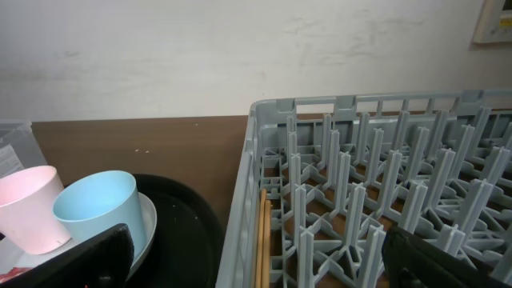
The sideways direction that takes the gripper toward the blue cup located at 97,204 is left.
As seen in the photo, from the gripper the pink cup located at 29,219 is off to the left.
